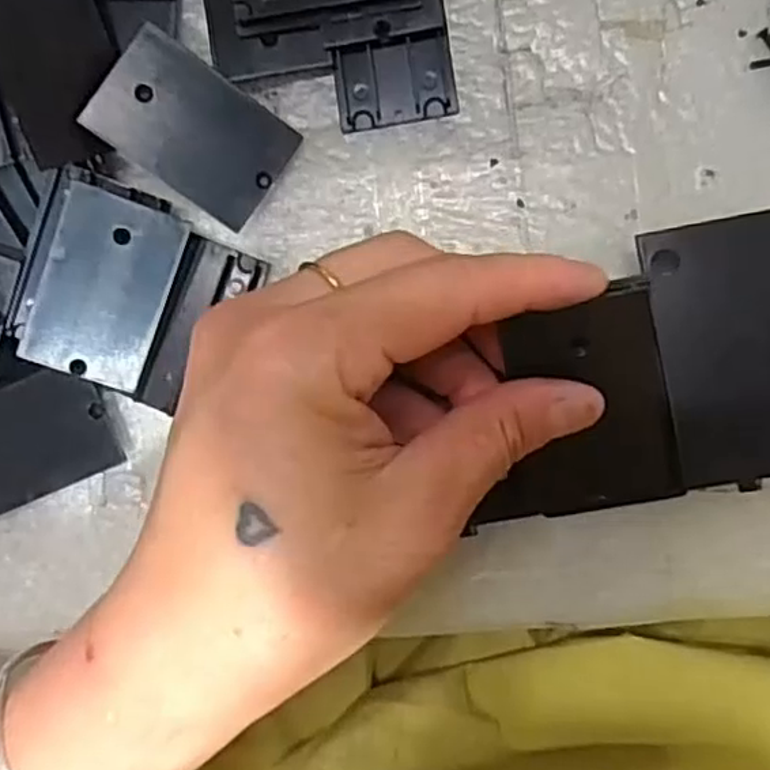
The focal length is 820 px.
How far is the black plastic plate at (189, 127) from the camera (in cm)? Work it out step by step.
Edge pixels: (109, 70), (272, 187)
Real span: about 6.0 cm
Span in the image = sqrt((272 - 109)^2 + (187 - 70)^2) = 201 px
Depth = focal length * real span / span in the image = 820 * 6.0 / 201 = 24.5 cm
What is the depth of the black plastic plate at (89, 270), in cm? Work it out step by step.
Edge pixels: (125, 193), (63, 372)
Real span: about 5.7 cm
Span in the image = sqrt((125 - 63)^2 + (372 - 193)^2) = 189 px
Depth = focal length * real span / span in the image = 820 * 5.7 / 189 = 24.7 cm
